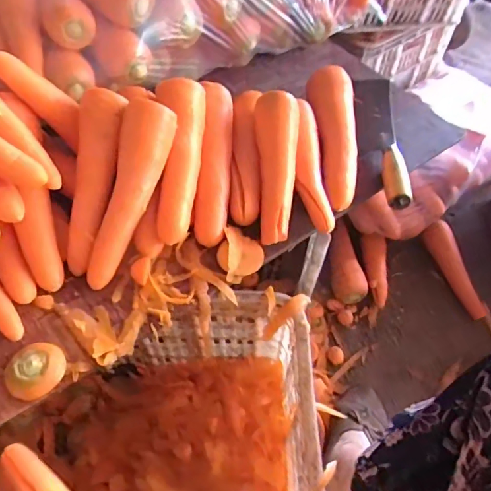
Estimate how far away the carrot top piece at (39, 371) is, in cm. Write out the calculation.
Edges: (3, 371), (65, 371)
Actual size ≈ 6.0 cm
Size in the image = 65 − 3 = 62 px
Focal length ≈ 460 px
Distance = focal length × actual size ÷ size in the image = 460 × 6.0 ÷ 62 = 44.5 cm
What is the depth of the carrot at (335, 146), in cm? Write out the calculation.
Edges: (327, 65), (337, 211)
Actual size ≈ 19.7 cm
Size in the image = √((337 − 327)² + (211 − 65)²) = 146 px
Distance = focal length × actual size ÷ size in the image = 460 × 19.7 ÷ 146 = 62.1 cm
